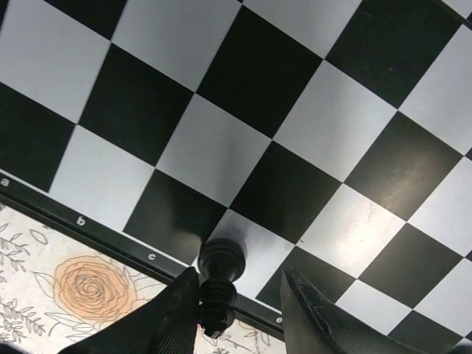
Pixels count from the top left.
side-to-side offset of the board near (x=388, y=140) from fingertips
0.053 m right
Report the depth value at the board.
0.144 m
